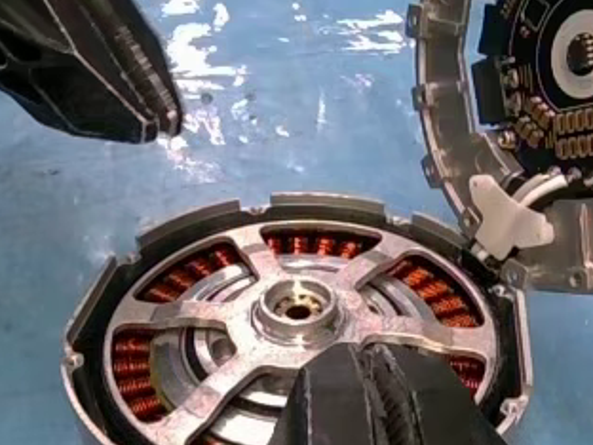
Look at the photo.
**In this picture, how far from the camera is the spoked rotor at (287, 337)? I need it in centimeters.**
Looks like 14.7 cm.

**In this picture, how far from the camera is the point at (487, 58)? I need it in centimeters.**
Looks like 16.9 cm.

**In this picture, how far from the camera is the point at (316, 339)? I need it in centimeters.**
Looks like 14.7 cm.

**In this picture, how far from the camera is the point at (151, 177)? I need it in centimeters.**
Looks like 26.6 cm.

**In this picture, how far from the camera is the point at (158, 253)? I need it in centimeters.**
Looks like 17.5 cm.

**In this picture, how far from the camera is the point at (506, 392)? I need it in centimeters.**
Looks like 14.1 cm.

